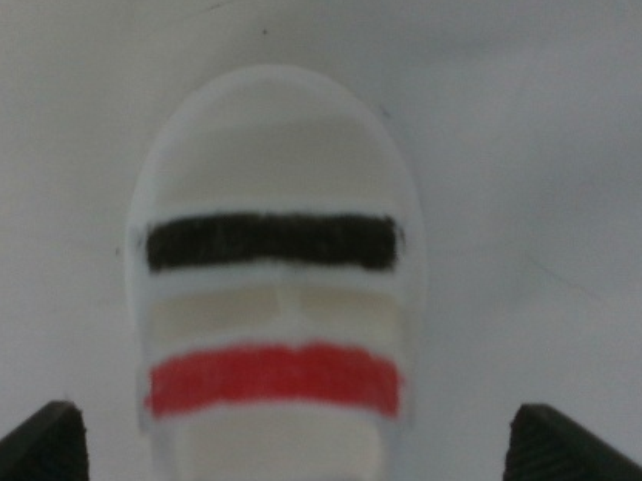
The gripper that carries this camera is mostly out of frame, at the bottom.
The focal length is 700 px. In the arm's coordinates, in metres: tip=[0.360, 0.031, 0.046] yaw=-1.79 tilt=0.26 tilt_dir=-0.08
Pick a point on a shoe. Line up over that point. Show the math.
Shoe: at (273, 330)
Where the gripper would land: (290, 459)
Error right in the picture ≈ -0.002 m
Error up in the picture ≈ 0.024 m
Picture right, in the arm's axes = (cos(yaw), sin(yaw)) = (cos(-1.79), sin(-1.79)) = (-0.217, -0.976)
Picture up, in the arm's axes = (-sin(yaw), cos(yaw)) = (0.976, -0.217)
Move = error right × picture right + error up × picture up = -0.002 × (-0.217, -0.976) + 0.024 × (0.976, -0.217) = (0.024, -0.003) m
New position = tip + move = (0.360, 0.031) + (0.024, -0.003) = (0.384, 0.028) m
Length of the move = √(0.024² + (-0.003)²) = 0.024 m
Lined up before the move (within 0.02 m)? 0.024 ≥ 0.02, so no
